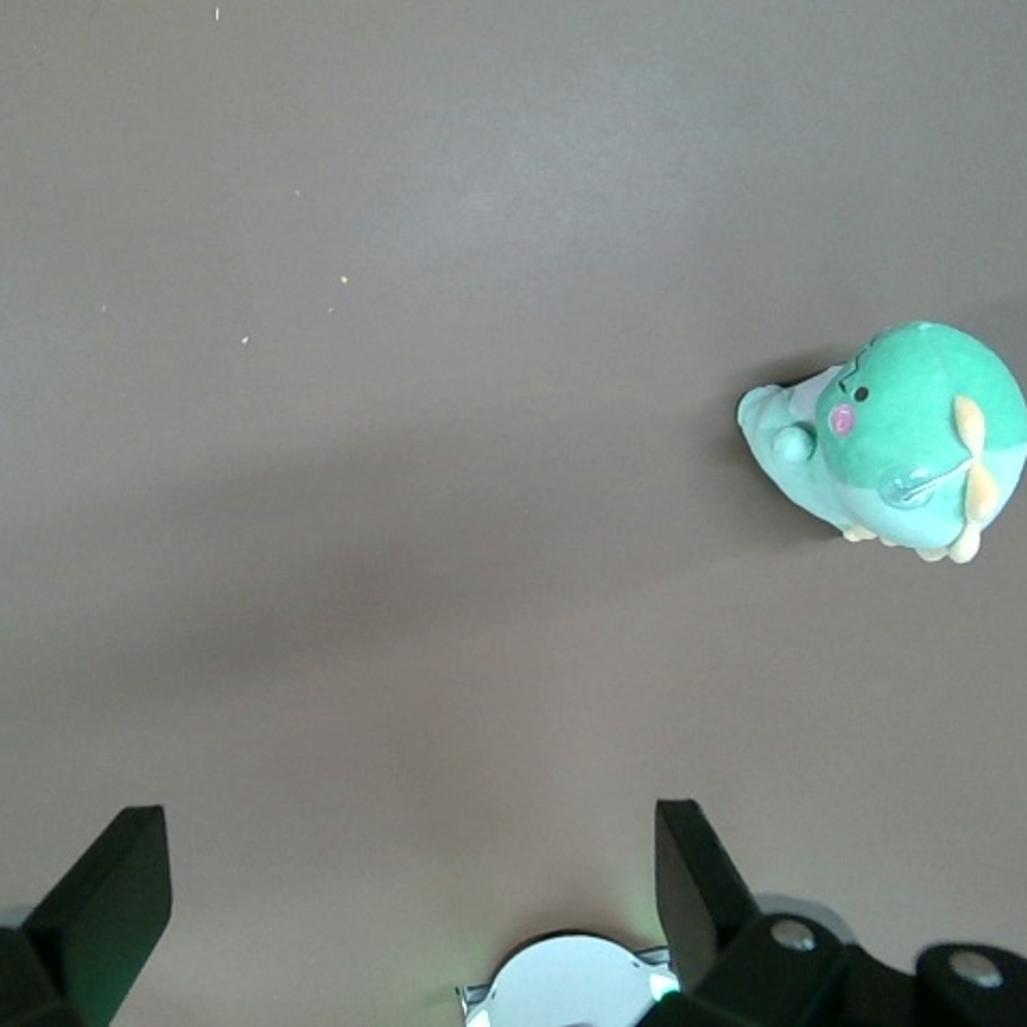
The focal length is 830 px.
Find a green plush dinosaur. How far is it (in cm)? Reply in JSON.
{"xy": [891, 439], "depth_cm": 42.8}
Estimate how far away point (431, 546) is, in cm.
61.3
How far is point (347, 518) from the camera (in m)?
0.606
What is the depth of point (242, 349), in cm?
57.4
